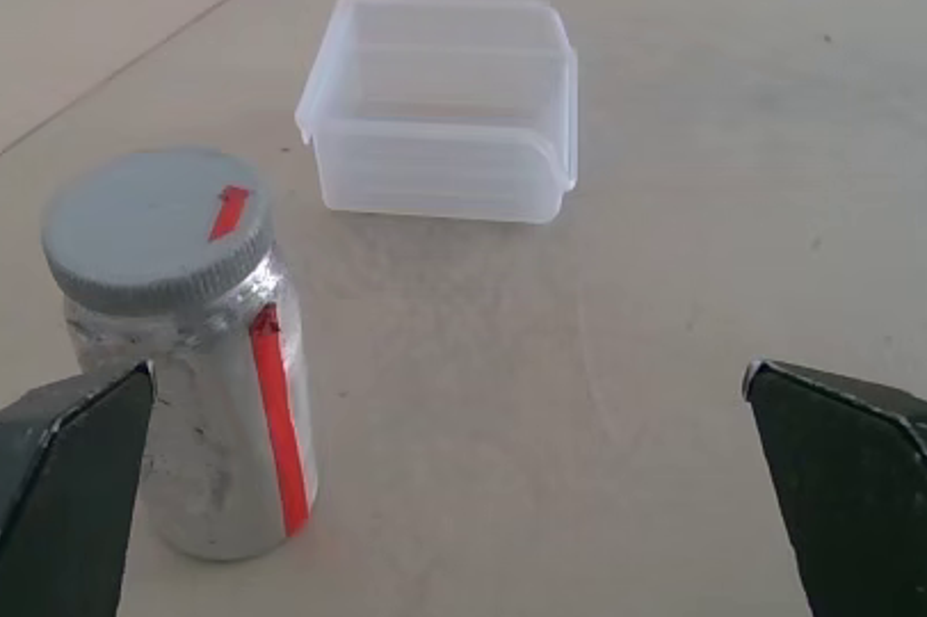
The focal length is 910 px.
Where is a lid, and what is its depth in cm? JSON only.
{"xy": [156, 231], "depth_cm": 18.4}
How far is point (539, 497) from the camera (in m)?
0.257
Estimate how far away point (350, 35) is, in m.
0.371
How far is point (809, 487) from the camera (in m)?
0.090
